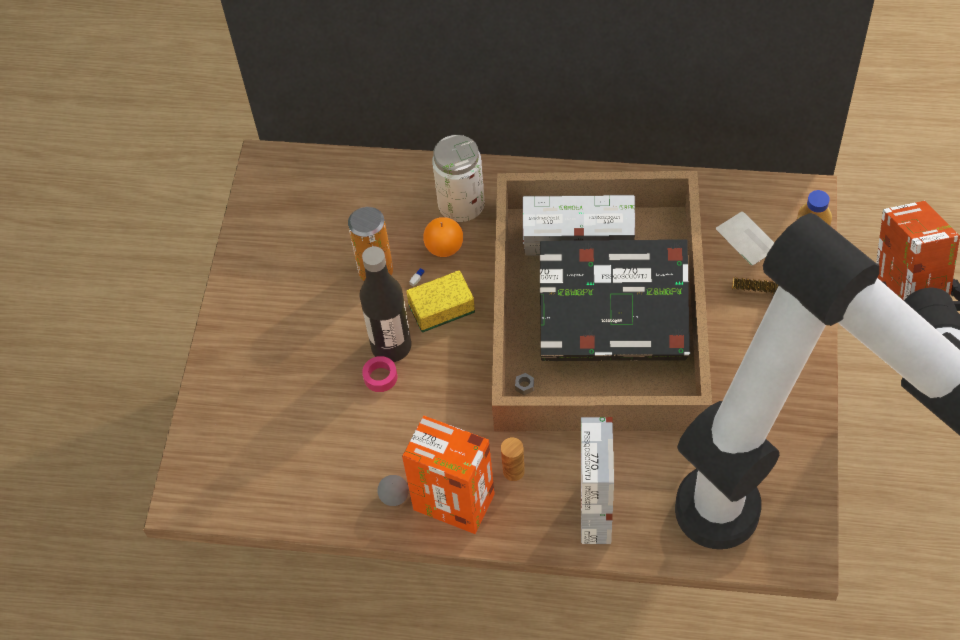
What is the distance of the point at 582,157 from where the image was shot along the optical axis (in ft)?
8.267

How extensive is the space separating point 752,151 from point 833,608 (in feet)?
2.903

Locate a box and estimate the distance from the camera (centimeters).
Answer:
(449, 474), 192.5 centimeters

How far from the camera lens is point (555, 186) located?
7.510ft

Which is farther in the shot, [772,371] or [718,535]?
[718,535]

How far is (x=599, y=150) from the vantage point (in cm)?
249.9

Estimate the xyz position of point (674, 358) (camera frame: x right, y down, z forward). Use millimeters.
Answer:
(277, 55, 2161)

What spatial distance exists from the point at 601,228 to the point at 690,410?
30.3 centimetres

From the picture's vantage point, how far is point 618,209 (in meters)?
2.196

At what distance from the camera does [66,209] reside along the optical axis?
11.007 ft

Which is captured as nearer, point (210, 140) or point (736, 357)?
point (736, 357)

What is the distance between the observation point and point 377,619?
2806mm

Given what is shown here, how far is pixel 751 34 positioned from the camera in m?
2.226

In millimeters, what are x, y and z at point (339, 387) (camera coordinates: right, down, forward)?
(-203, 98, 2191)

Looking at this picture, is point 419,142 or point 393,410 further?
point 419,142

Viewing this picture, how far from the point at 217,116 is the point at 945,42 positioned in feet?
5.507

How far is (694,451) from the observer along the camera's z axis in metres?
1.885

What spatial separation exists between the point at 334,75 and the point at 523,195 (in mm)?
375

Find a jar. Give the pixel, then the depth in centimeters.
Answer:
(458, 178), 223.8 centimeters
